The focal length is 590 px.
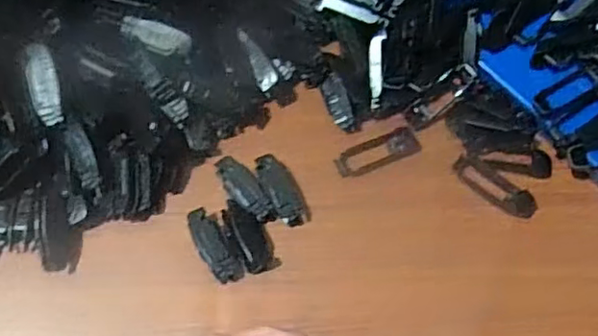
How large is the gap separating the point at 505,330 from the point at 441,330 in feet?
0.132

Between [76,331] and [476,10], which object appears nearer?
[76,331]

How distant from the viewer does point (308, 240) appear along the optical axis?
39.2 cm

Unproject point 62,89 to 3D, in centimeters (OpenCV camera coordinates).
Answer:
(-14.7, -4.8, 36.1)

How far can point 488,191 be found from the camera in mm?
418

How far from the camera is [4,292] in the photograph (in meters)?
0.357

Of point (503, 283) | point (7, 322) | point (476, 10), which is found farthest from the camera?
point (476, 10)

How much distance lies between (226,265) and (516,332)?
190 millimetres

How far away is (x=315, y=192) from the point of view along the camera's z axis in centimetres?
40.6

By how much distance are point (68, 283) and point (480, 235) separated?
272mm

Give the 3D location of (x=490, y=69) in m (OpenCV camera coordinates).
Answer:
(0.132, -0.066, 0.439)

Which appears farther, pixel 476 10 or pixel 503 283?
pixel 476 10

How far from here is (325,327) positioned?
36.7 cm

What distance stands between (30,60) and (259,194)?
0.537 ft

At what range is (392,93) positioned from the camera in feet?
1.380

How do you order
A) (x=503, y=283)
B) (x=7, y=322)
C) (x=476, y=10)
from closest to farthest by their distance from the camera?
(x=7, y=322)
(x=503, y=283)
(x=476, y=10)

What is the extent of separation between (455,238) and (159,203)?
0.200 metres

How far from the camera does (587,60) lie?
1.428 ft

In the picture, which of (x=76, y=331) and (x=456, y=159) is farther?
(x=456, y=159)

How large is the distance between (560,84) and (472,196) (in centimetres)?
9.8

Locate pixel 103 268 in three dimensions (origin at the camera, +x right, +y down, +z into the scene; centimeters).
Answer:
(-12.7, 6.5, 37.0)

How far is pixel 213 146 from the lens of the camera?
0.411 meters

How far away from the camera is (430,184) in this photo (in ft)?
1.369
